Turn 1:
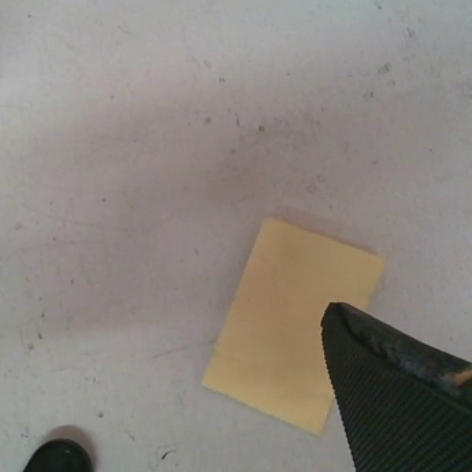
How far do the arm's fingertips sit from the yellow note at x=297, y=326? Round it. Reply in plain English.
Estimated at 0.09 metres.

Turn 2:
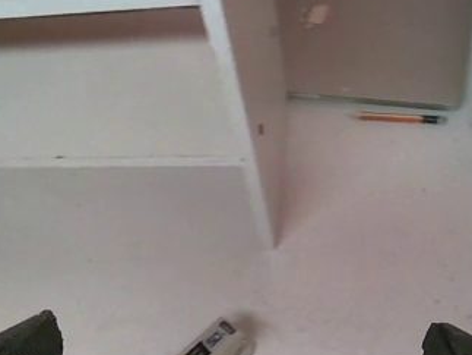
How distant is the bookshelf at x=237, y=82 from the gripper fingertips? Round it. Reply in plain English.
It measures 0.21 metres.

